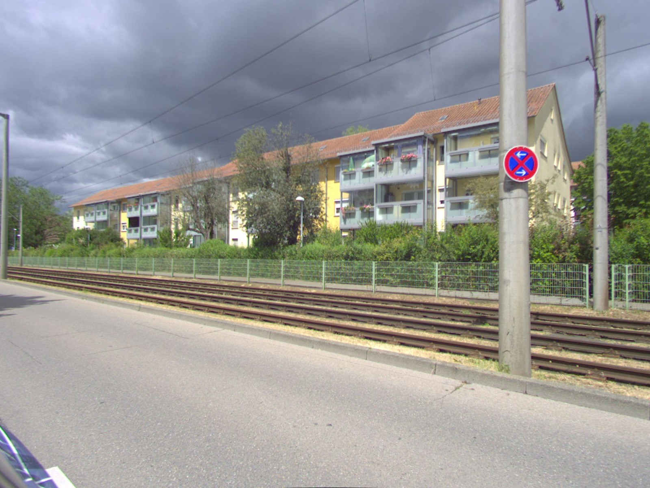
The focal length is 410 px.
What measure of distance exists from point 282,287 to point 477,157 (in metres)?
12.4

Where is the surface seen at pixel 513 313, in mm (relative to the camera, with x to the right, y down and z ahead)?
(4735, 1696, 10106)

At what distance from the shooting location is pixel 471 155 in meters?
21.9

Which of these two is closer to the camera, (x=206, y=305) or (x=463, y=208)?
(x=206, y=305)

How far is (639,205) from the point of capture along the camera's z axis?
118 feet

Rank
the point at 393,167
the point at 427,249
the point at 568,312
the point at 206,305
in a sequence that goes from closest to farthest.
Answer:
the point at 568,312 < the point at 206,305 < the point at 427,249 < the point at 393,167

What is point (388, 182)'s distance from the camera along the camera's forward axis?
2498cm

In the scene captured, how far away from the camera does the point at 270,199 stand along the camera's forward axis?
70.3 ft

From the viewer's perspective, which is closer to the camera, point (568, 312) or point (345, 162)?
point (568, 312)

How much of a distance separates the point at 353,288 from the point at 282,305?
162 inches

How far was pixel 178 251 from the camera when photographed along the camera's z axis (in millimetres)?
29817

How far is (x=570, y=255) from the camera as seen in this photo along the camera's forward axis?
39.8 feet

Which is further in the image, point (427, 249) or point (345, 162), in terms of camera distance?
point (345, 162)

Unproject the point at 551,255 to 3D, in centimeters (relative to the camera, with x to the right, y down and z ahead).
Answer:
(717, 37, 1270)

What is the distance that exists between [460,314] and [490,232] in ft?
17.4

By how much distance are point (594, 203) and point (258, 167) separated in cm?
3394

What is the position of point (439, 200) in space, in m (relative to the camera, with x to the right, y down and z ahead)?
(7.11, -2.64, 24.94)

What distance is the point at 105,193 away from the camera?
2702 inches

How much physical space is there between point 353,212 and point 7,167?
2121 centimetres

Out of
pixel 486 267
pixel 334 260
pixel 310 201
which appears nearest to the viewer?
pixel 486 267

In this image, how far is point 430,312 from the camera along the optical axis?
9.98 metres

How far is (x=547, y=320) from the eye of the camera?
9674 millimetres

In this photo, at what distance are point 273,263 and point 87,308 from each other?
11.3 metres
